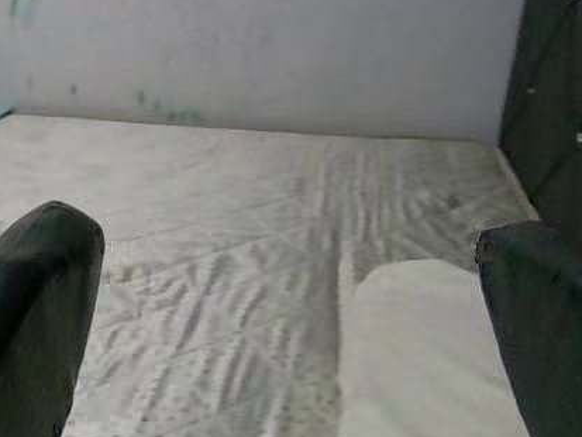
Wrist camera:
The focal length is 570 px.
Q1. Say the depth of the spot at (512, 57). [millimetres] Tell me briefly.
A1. Along the camera's viewing axis, the spot at (512, 57) is 1213 mm out.

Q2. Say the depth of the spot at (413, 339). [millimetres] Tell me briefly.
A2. Along the camera's viewing axis, the spot at (413, 339) is 507 mm out.

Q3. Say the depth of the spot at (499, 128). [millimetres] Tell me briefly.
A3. Along the camera's viewing axis, the spot at (499, 128) is 1279 mm out.

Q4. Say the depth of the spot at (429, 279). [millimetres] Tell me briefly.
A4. Along the camera's viewing axis, the spot at (429, 279) is 600 mm out.

